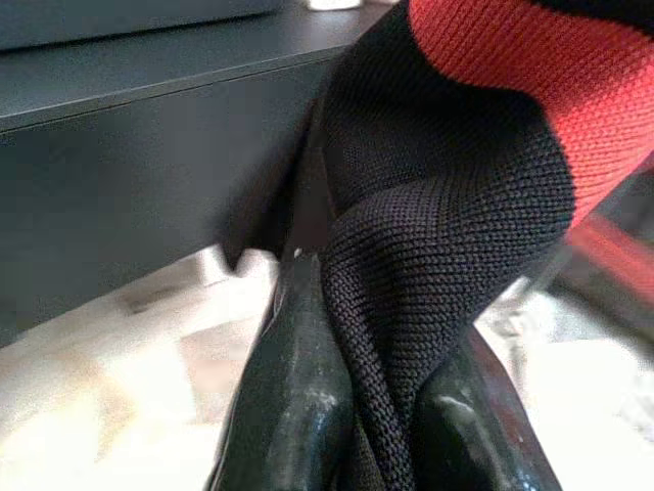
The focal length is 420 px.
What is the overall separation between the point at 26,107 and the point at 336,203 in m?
0.51

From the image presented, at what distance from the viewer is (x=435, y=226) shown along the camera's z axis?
2.42 inches

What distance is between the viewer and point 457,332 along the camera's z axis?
61mm

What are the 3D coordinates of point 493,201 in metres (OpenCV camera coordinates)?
(0.023, -0.006, 0.060)

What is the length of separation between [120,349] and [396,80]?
0.93m

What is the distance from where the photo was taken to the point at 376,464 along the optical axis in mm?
60

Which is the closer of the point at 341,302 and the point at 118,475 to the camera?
the point at 341,302

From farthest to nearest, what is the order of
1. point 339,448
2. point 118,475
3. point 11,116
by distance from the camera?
point 118,475 > point 11,116 > point 339,448

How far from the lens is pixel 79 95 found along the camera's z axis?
0.48 meters

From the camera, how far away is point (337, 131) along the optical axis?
9.8cm

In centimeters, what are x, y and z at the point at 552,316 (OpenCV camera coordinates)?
(56.3, 18.5, 105.3)

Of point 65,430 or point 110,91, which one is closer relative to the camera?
point 110,91

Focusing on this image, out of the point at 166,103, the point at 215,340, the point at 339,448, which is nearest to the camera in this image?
the point at 339,448

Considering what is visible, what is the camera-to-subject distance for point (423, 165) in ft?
0.26

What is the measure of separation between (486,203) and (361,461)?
0.04 m

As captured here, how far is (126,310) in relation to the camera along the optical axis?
90.7 cm

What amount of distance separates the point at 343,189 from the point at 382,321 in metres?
0.04

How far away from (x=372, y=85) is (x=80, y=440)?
34.69 inches

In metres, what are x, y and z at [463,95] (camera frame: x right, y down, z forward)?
(0.023, -0.026, 0.071)

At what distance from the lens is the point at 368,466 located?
6.0cm

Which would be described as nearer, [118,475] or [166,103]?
[166,103]

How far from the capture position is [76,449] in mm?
720

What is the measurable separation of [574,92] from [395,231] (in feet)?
0.11
